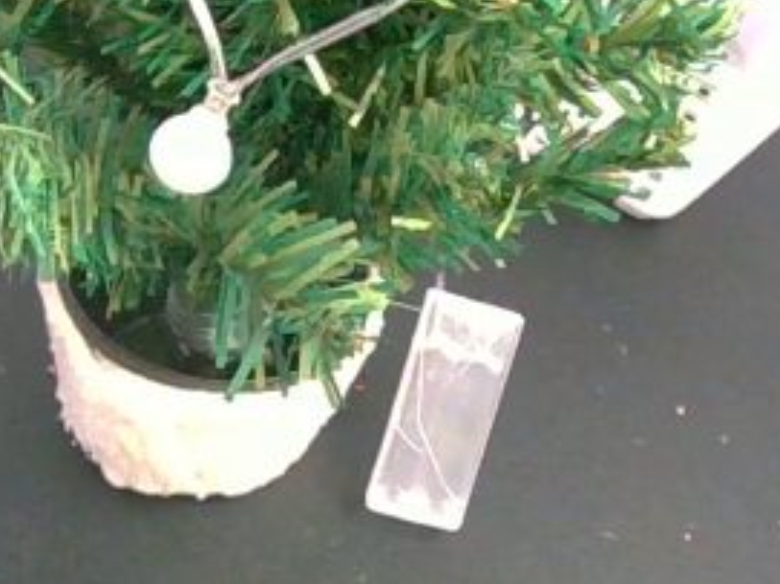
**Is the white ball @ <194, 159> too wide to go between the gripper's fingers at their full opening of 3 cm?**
Nope.

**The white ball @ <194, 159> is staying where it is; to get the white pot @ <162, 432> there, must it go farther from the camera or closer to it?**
Closer.

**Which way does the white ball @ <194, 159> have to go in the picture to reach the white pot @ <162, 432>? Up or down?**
Down.

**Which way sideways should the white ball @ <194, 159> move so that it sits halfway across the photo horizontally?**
Right.

